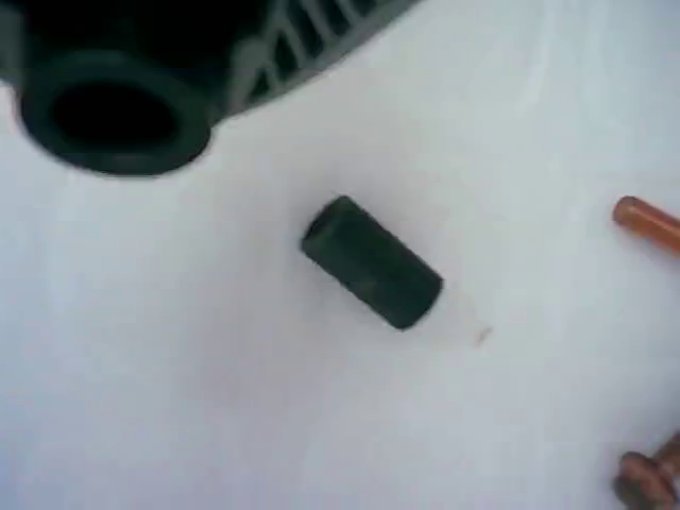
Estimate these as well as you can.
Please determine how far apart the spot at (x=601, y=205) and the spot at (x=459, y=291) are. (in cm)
8.0 cm
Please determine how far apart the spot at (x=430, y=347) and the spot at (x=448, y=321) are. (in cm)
1.7 cm
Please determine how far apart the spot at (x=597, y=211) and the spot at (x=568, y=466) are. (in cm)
12.6 cm
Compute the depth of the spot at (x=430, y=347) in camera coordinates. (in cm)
24.8 cm
